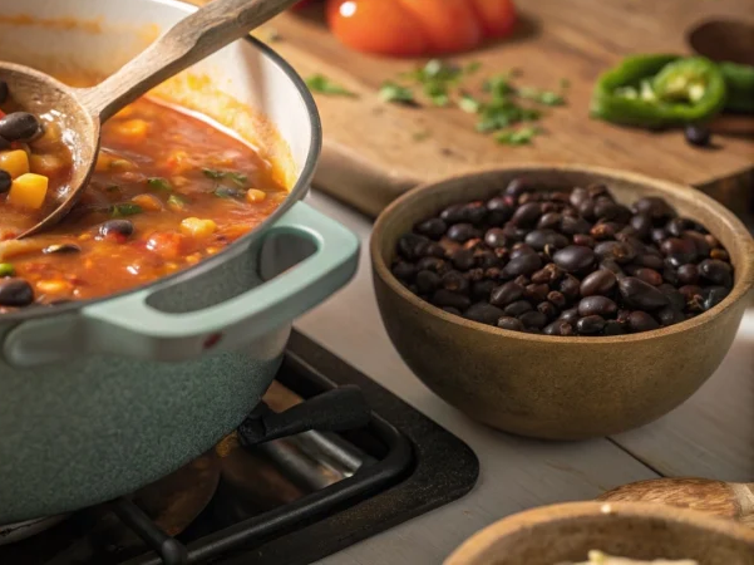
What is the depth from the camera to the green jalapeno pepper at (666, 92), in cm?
137.5
